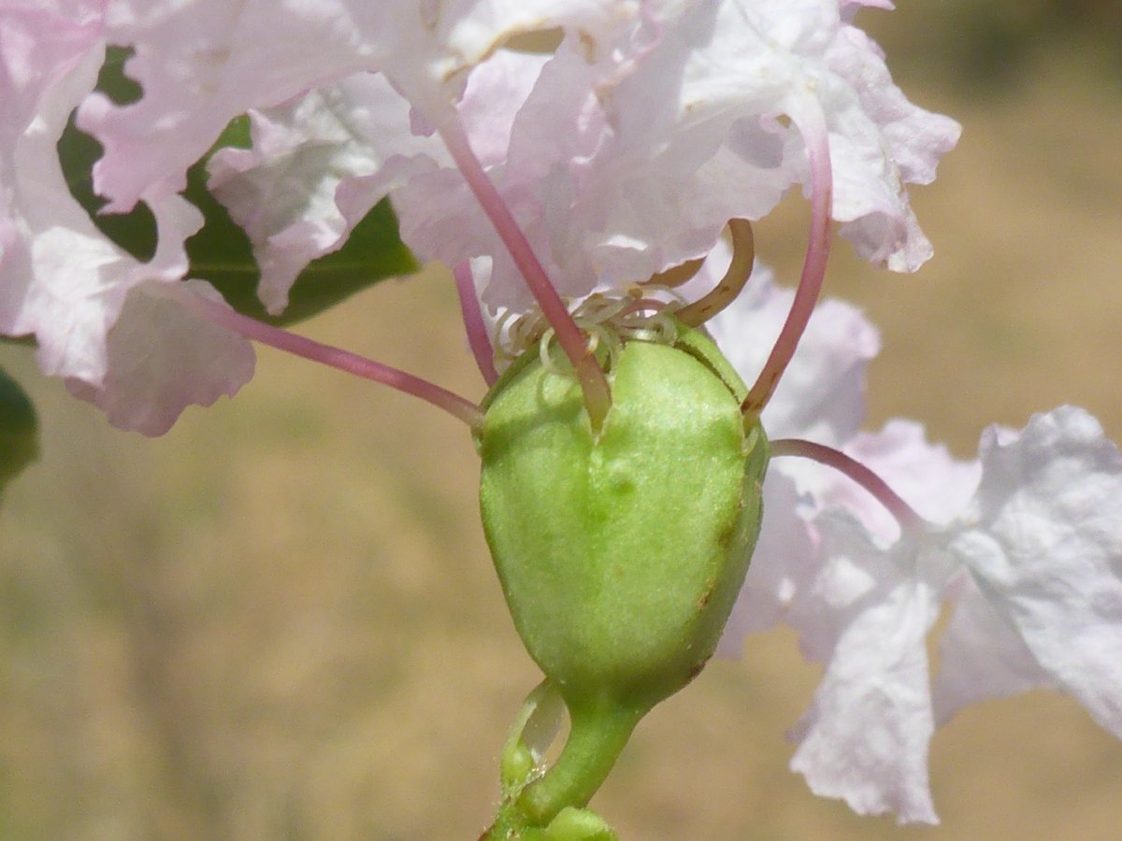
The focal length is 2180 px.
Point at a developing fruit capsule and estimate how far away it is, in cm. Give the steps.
Pixel: (621, 534)
Edges: (583, 803), (644, 342)
Apparent size = sqrt((644 - 583)^2 + (803 - 342)^2) = 465 px
True size ≈ 1.1 cm
Depth = focal length * true size / apparent size = 2180 * 1.1 / 465 = 5.2 cm
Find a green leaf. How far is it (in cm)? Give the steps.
Pixel: (222, 232)
Edges: (61, 145), (410, 273)
Apparent size = sqrt((410 - 61)^2 + (273 - 145)^2) = 372 px
True size ≈ 1.1 cm
Depth = focal length * true size / apparent size = 2180 * 1.1 / 372 = 6.4 cm
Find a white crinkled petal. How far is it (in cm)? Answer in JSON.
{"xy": [868, 678], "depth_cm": 6.5}
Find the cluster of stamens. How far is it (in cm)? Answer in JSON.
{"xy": [594, 323], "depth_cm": 5.6}
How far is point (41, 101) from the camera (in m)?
0.05
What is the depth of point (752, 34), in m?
0.06
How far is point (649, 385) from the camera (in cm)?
5.4
